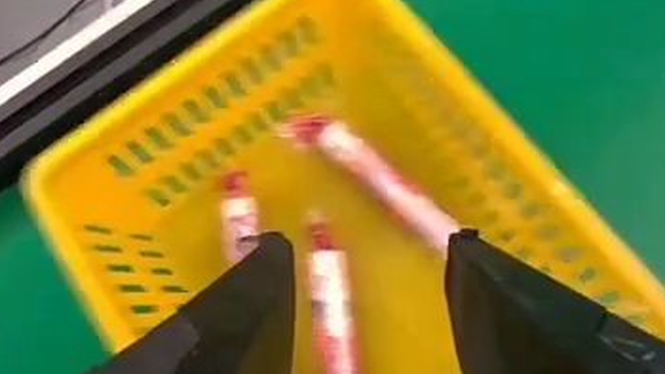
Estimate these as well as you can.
Prompt: The yellow bucket at (181, 128) — how far ahead of the fingertips along the approach axis?
Response: 82 mm

Prompt: With respect to the gripper, is the yellow bucket at (181, 128) located on the left or on the right?
Response: left

